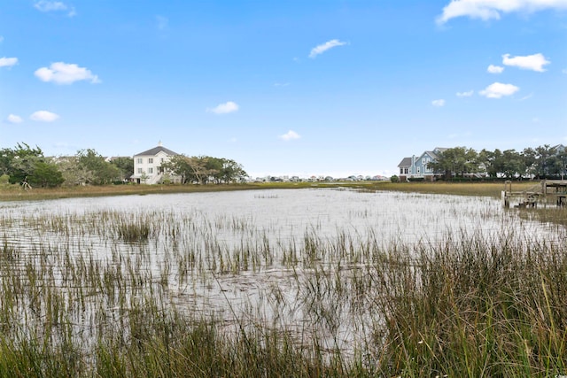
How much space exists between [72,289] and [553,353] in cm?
830

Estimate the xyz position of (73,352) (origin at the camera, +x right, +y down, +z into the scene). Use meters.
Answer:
(-2.77, 2.17, 4.82)

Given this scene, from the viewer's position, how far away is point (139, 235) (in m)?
15.3

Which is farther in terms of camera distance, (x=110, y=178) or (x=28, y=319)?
(x=110, y=178)

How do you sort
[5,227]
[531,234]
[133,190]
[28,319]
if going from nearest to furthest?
[28,319]
[531,234]
[5,227]
[133,190]

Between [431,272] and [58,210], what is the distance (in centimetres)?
2778

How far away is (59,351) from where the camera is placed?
459 centimetres

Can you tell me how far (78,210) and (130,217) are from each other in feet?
31.3

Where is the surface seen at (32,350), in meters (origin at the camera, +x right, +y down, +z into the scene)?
(-2.94, 1.89, 4.27)

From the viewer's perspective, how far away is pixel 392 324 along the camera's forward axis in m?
4.90

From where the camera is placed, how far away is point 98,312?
20.9ft

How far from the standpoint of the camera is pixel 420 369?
354 centimetres

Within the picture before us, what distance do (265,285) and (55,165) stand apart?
62.7 meters

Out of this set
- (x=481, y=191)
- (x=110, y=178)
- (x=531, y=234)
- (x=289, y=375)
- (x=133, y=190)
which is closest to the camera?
(x=289, y=375)

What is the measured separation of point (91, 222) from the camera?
62.8 feet

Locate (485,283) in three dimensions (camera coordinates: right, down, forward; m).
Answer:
(3.21, 1.51, 5.82)

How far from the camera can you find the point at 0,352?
4051 mm

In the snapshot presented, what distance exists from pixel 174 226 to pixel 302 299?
41.0 feet

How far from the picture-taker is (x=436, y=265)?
6832mm

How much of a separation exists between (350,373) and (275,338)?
0.96 metres

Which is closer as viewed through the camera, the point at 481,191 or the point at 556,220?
the point at 556,220

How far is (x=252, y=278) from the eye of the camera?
29.0 feet
